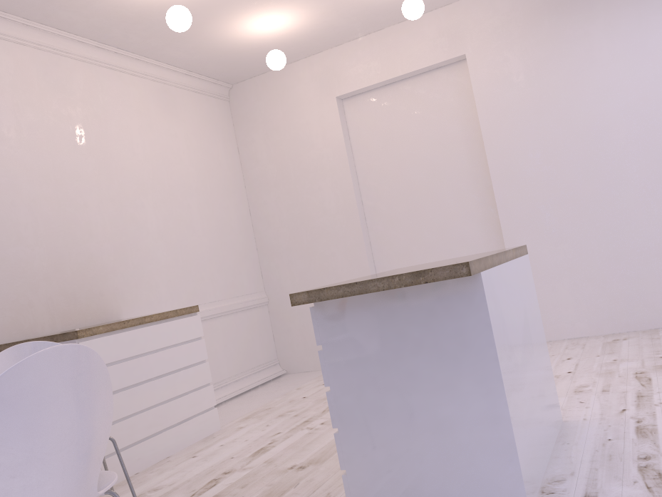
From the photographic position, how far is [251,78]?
625 centimetres

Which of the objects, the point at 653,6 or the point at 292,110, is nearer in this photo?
the point at 653,6

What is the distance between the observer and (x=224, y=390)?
541 centimetres

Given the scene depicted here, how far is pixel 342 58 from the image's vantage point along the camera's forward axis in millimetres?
5826

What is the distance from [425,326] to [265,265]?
423cm

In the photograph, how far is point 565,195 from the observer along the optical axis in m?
5.07

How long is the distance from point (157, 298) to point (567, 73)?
3.67m

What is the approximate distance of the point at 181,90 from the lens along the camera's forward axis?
5696mm

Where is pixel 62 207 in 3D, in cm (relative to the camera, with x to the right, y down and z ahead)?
(-182, -28, 425)

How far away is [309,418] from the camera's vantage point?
4.04m

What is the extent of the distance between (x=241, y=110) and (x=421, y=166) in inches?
76.3

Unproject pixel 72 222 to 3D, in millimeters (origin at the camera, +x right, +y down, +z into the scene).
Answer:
(-1774, -176, 4297)

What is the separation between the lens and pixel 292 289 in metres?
6.17

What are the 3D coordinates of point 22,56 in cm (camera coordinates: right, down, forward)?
(-206, -128, 418)

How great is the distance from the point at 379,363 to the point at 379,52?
4053 millimetres

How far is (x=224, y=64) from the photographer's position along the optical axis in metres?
5.74

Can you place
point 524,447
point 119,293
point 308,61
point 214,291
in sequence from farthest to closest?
point 308,61, point 214,291, point 119,293, point 524,447

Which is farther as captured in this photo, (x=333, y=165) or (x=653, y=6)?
(x=333, y=165)

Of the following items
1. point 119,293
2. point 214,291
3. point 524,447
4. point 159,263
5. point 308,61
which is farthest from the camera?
point 308,61

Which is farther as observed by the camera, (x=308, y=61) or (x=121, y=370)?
(x=308, y=61)

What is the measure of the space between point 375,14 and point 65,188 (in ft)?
9.40

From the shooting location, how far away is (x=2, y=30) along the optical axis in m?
4.06

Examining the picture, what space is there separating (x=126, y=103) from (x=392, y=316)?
3.62 metres
